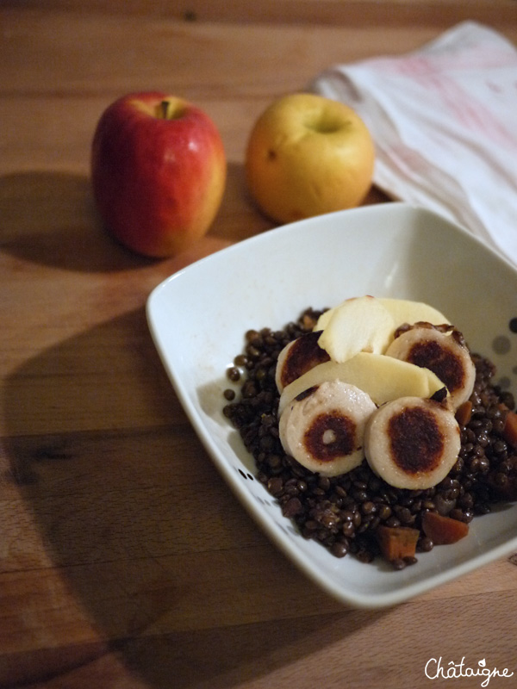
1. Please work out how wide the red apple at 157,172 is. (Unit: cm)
about 6.6 centimeters
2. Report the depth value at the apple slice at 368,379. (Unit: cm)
about 38.5 centimeters
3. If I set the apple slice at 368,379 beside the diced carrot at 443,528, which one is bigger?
the apple slice
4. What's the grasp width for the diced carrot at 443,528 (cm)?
about 1.1 centimeters
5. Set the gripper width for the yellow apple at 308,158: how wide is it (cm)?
about 6.9 centimeters
